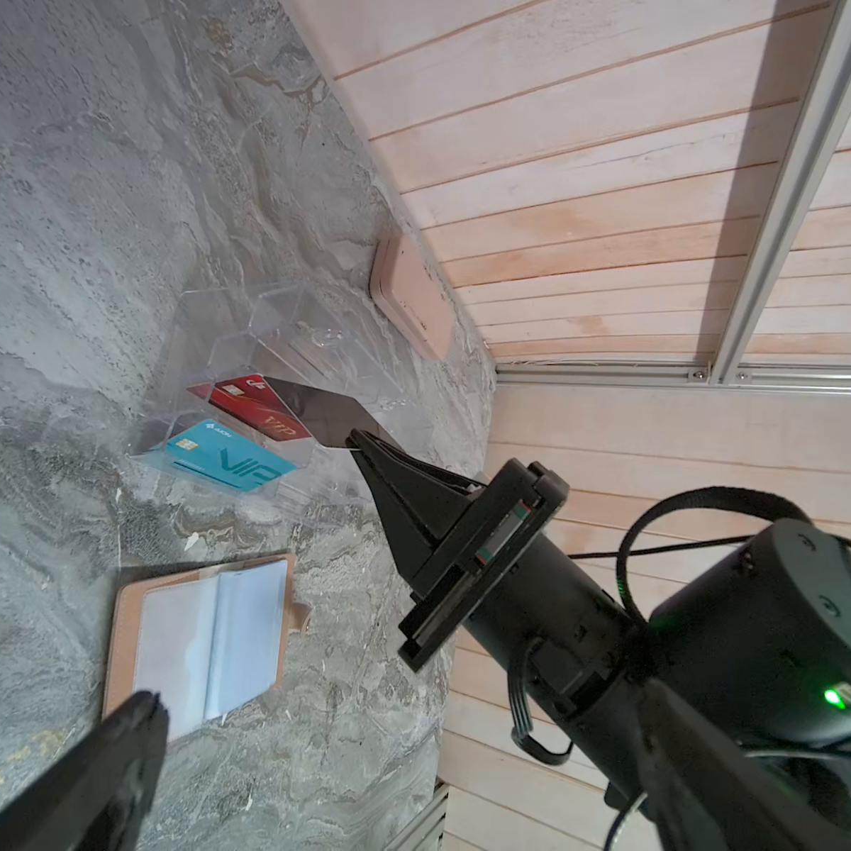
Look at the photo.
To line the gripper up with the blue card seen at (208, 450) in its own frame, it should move 0.11 m to the left and 0.05 m down.
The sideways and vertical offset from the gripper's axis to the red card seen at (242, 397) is 0.09 m to the left and 0.02 m down.
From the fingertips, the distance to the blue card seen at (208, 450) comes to 0.23 m.
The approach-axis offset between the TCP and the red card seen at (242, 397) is 0.20 m.
